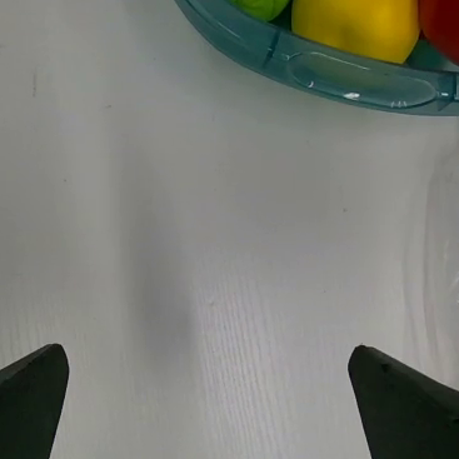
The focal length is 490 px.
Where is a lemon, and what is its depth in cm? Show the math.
Location: (370, 24)
Endpoints: (292, 28), (419, 28)
Apparent span = 419 - 292 = 127 px
Actual span: about 7.3 cm
Depth = focal length * actual span / apparent span = 490 * 7.3 / 127 = 28.2 cm
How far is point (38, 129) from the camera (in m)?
0.306
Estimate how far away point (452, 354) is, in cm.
35.1
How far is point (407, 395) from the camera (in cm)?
11.0
